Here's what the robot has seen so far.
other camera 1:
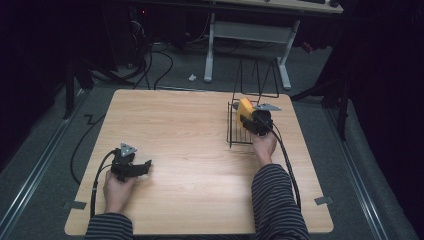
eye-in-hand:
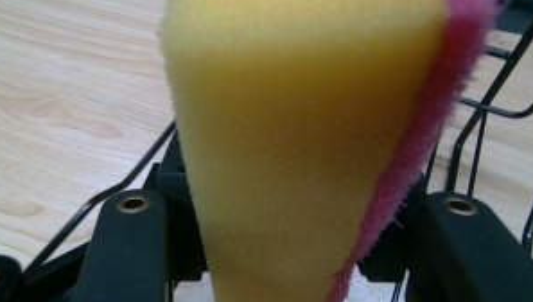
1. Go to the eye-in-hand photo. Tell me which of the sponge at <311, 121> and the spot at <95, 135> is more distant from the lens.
spot at <95, 135>
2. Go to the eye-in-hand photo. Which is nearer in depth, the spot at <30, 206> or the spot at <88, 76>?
spot at <30, 206>
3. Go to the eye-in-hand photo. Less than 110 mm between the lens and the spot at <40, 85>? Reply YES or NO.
NO
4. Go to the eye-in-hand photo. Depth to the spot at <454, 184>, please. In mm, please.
206
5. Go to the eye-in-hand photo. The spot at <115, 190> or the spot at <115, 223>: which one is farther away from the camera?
spot at <115, 190>
